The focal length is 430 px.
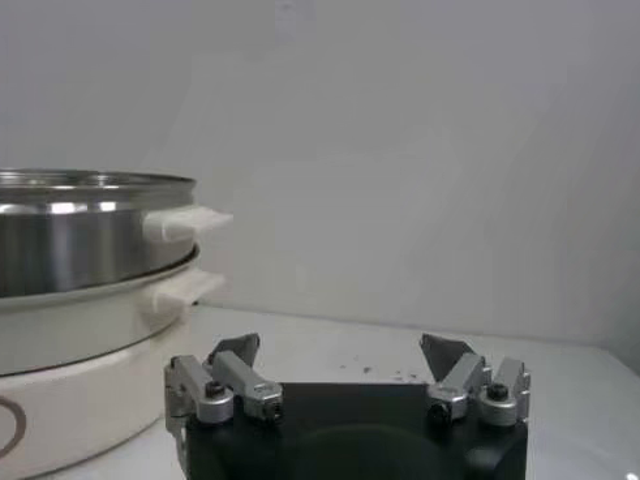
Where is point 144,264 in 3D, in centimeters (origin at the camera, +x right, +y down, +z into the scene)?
(-14.0, 1.9, 33.8)

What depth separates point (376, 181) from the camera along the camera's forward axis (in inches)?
24.64

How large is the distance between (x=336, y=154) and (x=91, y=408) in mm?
446

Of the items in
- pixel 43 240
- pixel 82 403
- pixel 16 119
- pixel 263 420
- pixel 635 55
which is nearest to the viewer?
pixel 263 420

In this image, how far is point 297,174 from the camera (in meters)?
0.648

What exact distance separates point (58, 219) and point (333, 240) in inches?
16.34

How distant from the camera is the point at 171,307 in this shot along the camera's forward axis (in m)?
0.344

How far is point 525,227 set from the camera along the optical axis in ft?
1.949

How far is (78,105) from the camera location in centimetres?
71.0

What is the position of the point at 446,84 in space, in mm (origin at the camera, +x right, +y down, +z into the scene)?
(173, -213, 583)

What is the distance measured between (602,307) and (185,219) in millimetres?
573

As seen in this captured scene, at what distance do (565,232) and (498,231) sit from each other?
0.286ft

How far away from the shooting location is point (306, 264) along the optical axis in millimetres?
665

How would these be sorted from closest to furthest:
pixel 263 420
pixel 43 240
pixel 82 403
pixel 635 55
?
1. pixel 263 420
2. pixel 43 240
3. pixel 82 403
4. pixel 635 55

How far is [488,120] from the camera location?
580 millimetres

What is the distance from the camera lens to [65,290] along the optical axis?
29.6cm

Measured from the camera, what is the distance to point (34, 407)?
0.984 ft

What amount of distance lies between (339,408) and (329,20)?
582 millimetres

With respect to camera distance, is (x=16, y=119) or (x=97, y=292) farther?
(x=16, y=119)

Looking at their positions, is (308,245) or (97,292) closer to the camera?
(97,292)

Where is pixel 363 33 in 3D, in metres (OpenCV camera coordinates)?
(0.060, -0.288, 0.593)

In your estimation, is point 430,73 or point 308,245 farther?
point 308,245

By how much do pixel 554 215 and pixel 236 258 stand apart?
47.2 centimetres
